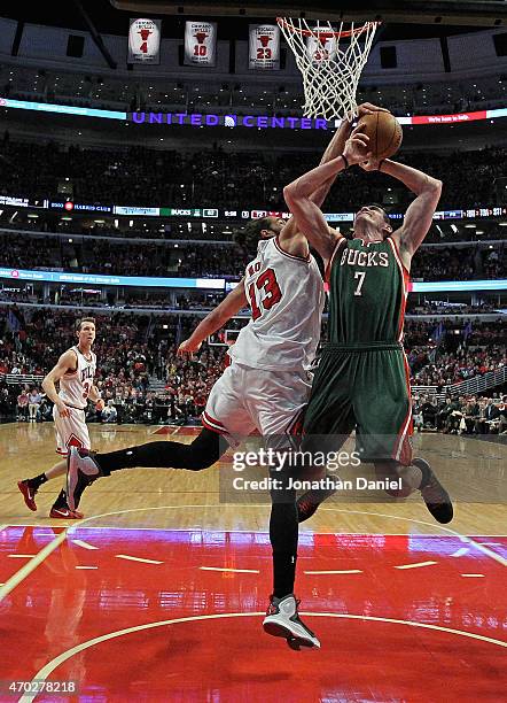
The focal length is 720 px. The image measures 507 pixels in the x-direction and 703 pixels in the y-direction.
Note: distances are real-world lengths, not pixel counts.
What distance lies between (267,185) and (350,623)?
35.1 m

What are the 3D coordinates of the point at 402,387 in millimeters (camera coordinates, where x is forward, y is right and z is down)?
(3520, 726, 177)

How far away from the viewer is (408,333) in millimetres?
33969

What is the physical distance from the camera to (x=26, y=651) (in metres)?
3.58

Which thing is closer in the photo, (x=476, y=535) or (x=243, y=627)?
(x=243, y=627)

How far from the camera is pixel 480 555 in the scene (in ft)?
19.4

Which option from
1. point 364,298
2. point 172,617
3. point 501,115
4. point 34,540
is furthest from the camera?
point 501,115

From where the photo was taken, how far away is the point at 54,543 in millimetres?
6086

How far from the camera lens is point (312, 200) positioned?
3689 millimetres

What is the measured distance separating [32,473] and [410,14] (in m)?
8.87

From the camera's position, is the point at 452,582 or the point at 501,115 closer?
the point at 452,582

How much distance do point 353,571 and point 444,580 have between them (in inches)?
25.8

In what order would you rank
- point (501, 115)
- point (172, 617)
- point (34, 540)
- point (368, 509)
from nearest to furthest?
point (172, 617) < point (34, 540) < point (368, 509) < point (501, 115)

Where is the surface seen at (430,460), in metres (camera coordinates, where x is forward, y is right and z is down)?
(13.51, 3.32, 2.03)

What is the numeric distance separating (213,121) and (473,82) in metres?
13.0

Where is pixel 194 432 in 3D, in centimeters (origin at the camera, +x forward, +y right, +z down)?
(1919, -157, 215)

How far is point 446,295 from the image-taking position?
3659cm

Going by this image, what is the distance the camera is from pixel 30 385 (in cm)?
2666

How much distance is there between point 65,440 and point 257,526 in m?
2.18

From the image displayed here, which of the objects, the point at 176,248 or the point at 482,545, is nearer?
the point at 482,545

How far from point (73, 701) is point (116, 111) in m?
35.6

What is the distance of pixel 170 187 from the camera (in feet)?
123

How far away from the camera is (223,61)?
3703 centimetres
